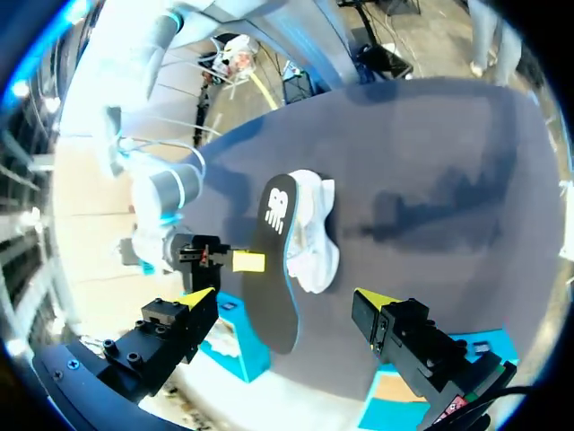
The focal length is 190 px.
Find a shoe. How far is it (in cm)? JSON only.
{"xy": [314, 237], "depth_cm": 38.2}
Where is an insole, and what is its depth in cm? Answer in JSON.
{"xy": [273, 260], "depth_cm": 23.0}
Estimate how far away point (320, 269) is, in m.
0.41
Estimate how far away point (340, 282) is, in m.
0.44
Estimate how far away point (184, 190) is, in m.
0.38
